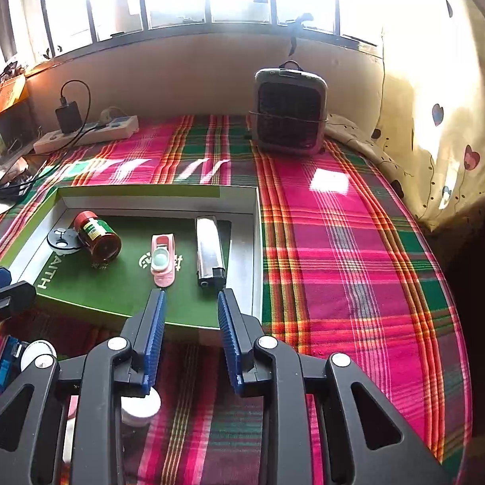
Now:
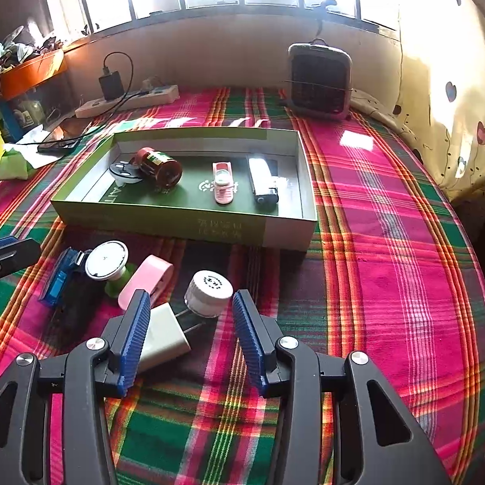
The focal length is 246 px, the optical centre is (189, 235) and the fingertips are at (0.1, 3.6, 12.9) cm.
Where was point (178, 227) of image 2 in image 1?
[110, 321]
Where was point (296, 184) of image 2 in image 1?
[250, 254]
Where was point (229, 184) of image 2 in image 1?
[168, 268]
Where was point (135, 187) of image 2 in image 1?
[74, 259]
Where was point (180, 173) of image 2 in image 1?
[119, 246]
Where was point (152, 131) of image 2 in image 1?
[96, 186]
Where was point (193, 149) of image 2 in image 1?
[139, 207]
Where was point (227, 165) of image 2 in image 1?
[168, 239]
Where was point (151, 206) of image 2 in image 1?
[78, 304]
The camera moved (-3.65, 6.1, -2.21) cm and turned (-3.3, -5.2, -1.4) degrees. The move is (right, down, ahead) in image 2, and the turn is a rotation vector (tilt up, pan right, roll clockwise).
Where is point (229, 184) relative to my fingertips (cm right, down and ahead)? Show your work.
Same point in image 1: (168, 268)
Lens distortion: small
Without the rotation = (168, 268) rotated by (3.3, 5.2, 1.4) degrees = (190, 253)
Parallax in y = 253 - 184 = 69 px
Pixels from centre = 253 - 235 = 18 px
Depth = (focal length · move down - pixels from centre · move ahead) / parallax = (246 · 6.1 - 18 · (-2.21)) / 69 = (1500.6 - (-39.78)) / 69 = 1540.38 / 69 = 22.3 cm
Right of the camera ≈ 3.8 cm
Down from the camera ≈ -4.7 cm
Offset = (right, down, depth) - fingertips = (3.8, -4.7, 22.3) - (0.1, 3.6, 12.9) = (3.7, -8.3, 9.4) cm
Between the fingers? no
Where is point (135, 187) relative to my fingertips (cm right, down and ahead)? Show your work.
Same point in image 1: (74, 259)
Lens distortion: significant, but it mostly cancels in the depth
Without the rotation = (74, 259) rotated by (3.3, 5.2, 1.4) degrees = (100, 242)
Parallax in y = 242 - 187 = 55 px
Pixels from centre = 242 - 235 = 7 px
Depth = (focal length · move down - pixels from centre · move ahead) / parallax = (246 · 6.1 - 7 · (-2.21)) / 55 = (1500.6 - (-15.47)) / 55 = 1516.07 / 55 = 27.6 cm
Right of the camera ≈ -6.2 cm
Down from the camera ≈ -5.5 cm
Offset = (right, down, depth) - fingertips = (-6.2, -5.5, 27.6) - (0.1, 3.6, 12.9) = (-6.3, -9.1, 14.7) cm
Between the fingers? no
